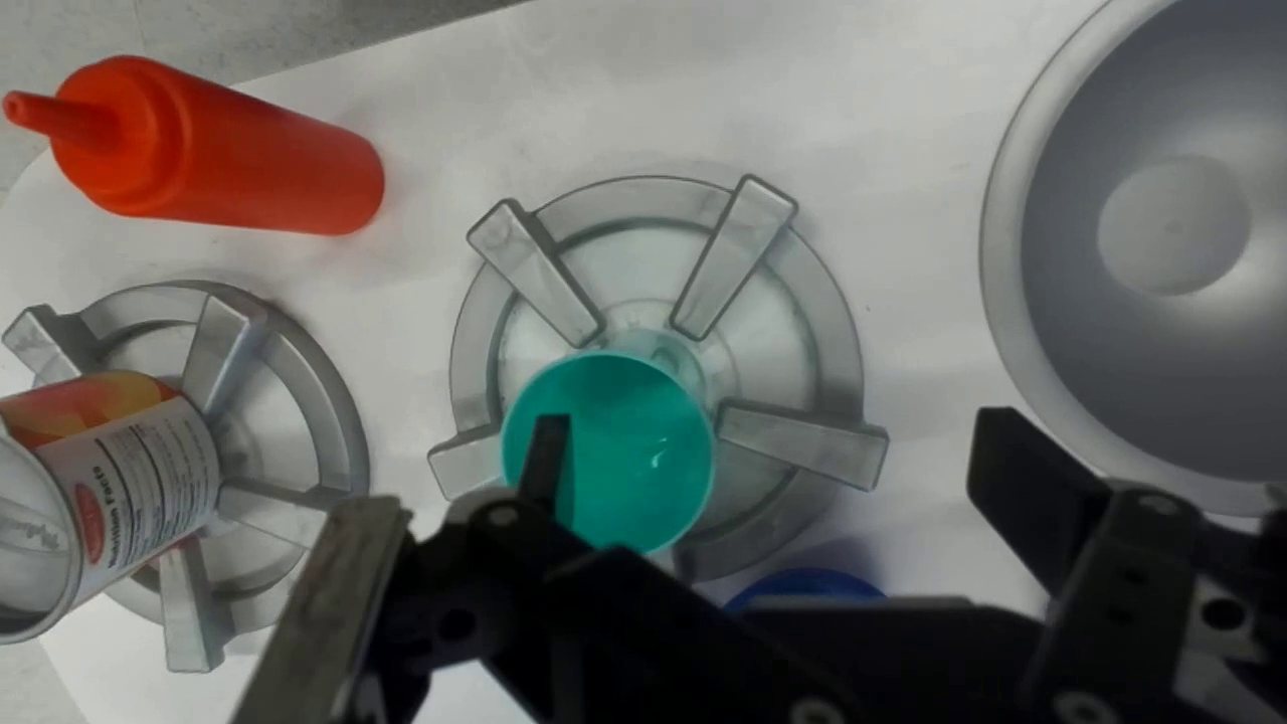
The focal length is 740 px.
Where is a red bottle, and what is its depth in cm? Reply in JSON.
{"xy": [242, 155], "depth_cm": 17.8}
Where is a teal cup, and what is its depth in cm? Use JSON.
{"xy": [644, 443], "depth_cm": 21.4}
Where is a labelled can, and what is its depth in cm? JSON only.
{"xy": [132, 483], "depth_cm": 21.2}
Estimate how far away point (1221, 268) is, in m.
0.238
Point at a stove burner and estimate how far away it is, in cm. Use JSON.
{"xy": [794, 443], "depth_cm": 21.9}
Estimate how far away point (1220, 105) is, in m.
0.225
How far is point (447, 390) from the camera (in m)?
0.256
